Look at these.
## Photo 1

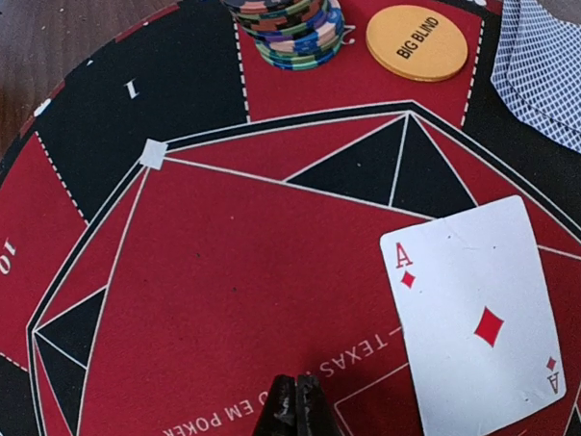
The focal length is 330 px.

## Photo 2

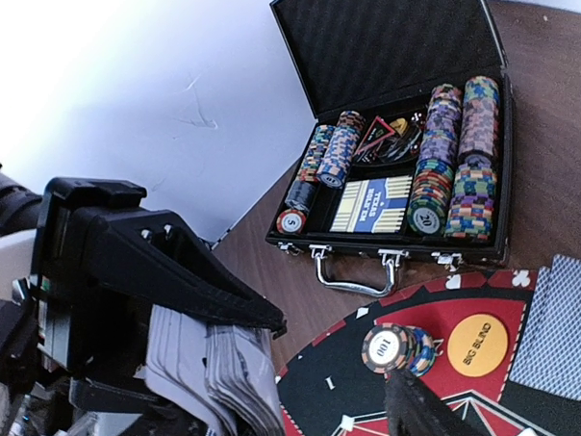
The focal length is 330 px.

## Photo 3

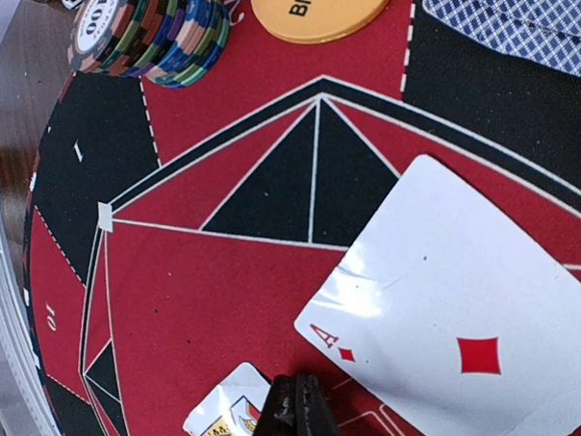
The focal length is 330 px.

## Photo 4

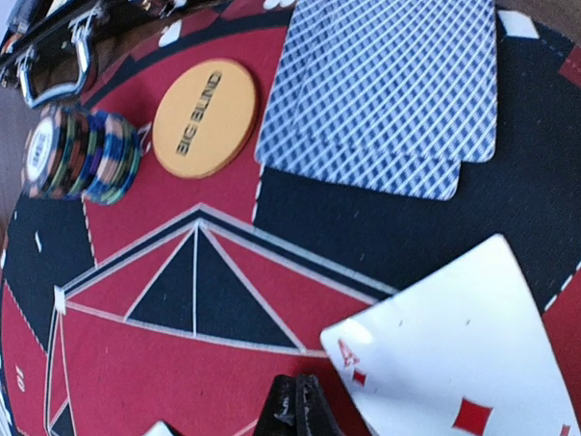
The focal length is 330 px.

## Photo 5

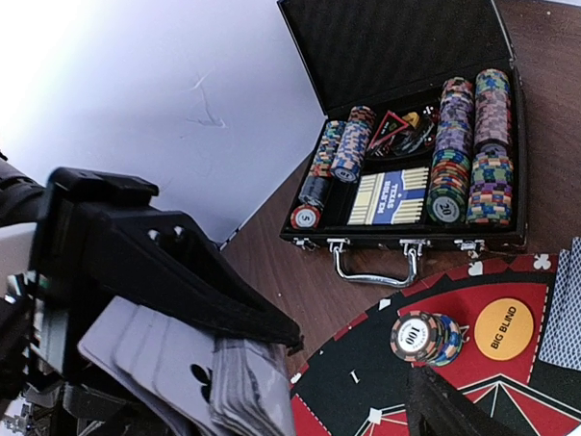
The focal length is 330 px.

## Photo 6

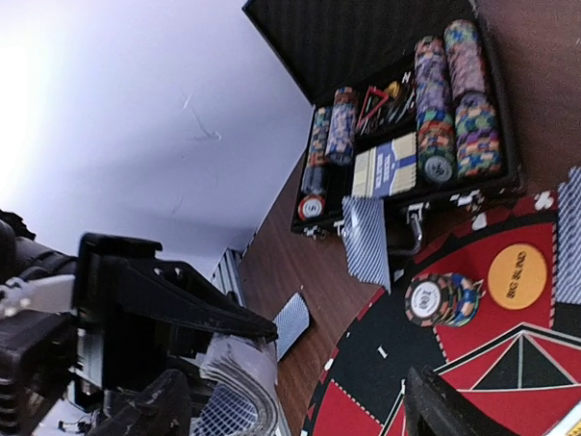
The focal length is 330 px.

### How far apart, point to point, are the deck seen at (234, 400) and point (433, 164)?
9.8 inches

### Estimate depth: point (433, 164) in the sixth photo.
10.8 inches

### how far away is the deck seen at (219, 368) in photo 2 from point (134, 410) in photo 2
2.6 inches

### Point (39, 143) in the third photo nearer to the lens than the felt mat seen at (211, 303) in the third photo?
no

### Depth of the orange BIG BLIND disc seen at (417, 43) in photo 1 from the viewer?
5.0 inches

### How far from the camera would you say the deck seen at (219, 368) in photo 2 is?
3.4 inches

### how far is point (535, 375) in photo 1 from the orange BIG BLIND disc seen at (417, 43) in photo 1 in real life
5.8 inches

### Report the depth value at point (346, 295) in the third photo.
3.4 inches

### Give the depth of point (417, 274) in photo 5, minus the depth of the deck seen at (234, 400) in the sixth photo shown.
6.9 inches

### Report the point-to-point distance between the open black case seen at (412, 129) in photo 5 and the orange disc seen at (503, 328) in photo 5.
9.7 inches

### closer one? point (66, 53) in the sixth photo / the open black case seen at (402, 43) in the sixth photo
the open black case seen at (402, 43) in the sixth photo

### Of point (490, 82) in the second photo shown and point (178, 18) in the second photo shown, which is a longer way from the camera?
point (178, 18) in the second photo shown

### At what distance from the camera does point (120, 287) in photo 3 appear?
5.2 inches

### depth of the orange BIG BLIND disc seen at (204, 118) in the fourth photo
4.6 inches

